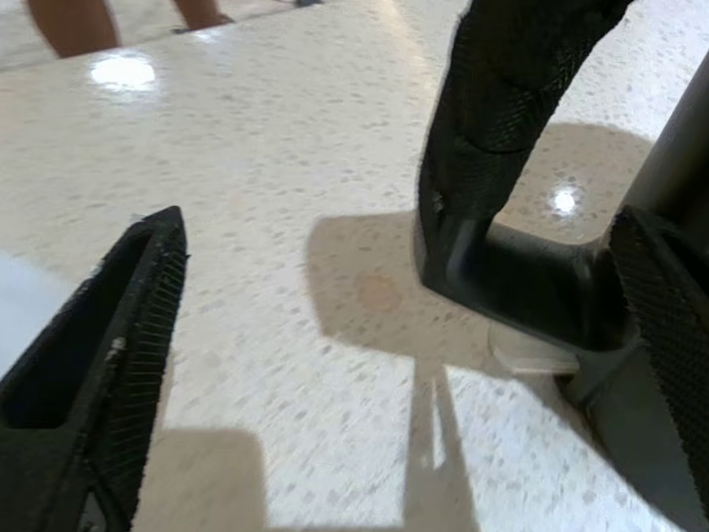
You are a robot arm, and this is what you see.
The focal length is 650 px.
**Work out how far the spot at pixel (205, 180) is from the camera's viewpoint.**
28 cm or so.

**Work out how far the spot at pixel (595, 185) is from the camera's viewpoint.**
27 cm or so.

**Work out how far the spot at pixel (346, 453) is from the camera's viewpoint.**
22 cm or so.

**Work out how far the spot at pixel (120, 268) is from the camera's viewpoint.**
10 cm or so.

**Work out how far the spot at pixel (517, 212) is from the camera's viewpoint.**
27 cm or so.

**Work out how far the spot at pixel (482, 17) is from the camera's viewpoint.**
11 cm or so.

